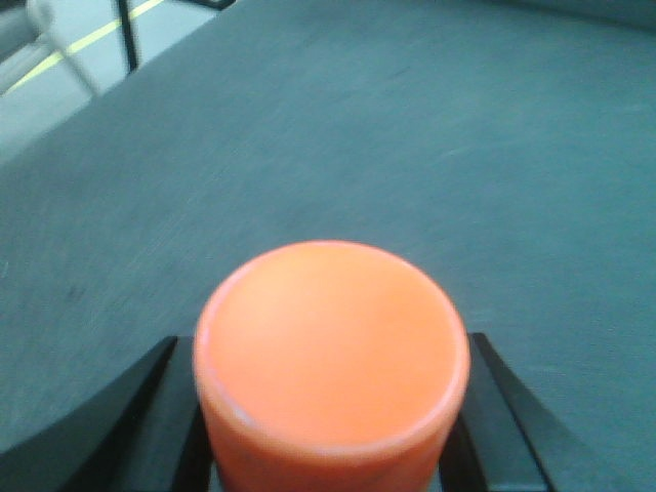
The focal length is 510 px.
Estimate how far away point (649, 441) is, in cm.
19.9
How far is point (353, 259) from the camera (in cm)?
9.8
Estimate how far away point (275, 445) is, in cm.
7.1
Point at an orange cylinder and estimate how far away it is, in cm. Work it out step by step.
Location: (331, 351)
Edge pixels: (194, 366), (468, 366)
Apparent span = 468 − 194 = 274 px
Physical span ≈ 4.4 cm
Distance from the camera = focal length × physical span / apparent span = 510 × 4.4 / 274 = 8.2 cm
